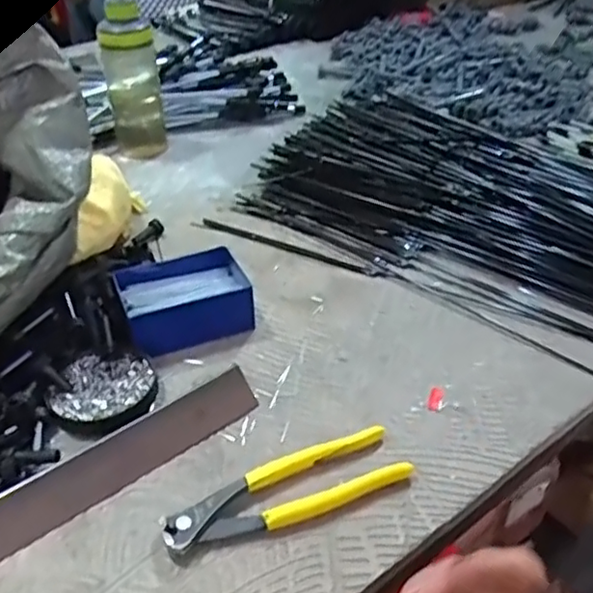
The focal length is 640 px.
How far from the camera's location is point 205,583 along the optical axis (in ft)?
1.22

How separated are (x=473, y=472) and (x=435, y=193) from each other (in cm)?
36.3

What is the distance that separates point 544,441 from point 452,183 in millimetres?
349

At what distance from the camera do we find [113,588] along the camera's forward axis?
37.2 cm

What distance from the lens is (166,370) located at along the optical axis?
534 millimetres

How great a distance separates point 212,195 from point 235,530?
0.51 m

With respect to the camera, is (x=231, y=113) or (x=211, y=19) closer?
(x=231, y=113)

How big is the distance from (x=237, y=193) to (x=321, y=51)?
0.69 metres

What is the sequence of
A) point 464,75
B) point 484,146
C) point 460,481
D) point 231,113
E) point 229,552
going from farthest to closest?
point 464,75 > point 231,113 > point 484,146 > point 460,481 > point 229,552

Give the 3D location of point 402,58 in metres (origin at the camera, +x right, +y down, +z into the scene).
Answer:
(0.213, -0.478, 1.303)

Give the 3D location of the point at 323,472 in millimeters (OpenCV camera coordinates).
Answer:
(18, 121, 435)

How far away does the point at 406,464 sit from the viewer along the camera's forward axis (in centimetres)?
43.2

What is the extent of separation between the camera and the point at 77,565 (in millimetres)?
387

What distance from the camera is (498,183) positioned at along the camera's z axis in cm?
70.8

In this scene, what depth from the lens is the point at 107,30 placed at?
2.744 ft

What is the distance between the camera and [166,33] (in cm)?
153.9

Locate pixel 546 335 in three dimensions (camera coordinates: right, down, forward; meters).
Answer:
(0.214, 0.033, 0.551)

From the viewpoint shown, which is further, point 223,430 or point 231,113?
point 231,113

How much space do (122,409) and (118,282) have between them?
13.8 centimetres

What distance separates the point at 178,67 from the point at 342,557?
863 millimetres

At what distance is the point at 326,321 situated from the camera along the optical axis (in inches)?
22.83

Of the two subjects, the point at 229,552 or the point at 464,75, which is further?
the point at 464,75

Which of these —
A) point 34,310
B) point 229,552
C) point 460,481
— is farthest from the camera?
point 34,310
